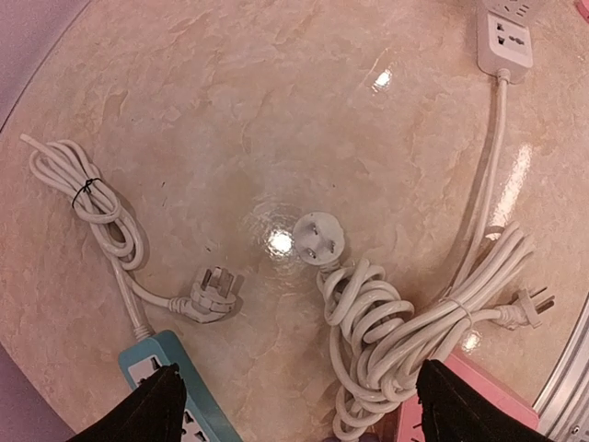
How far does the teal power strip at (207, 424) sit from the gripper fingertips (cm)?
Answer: Roughly 17.4 cm.
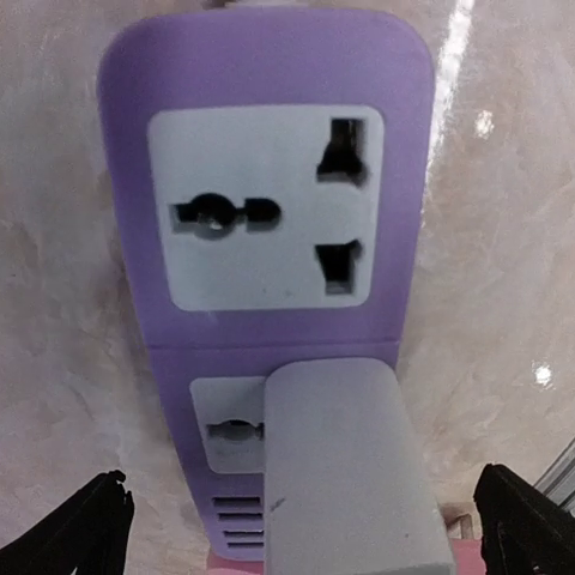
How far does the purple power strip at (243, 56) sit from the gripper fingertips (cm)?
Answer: Roughly 9.3 cm.
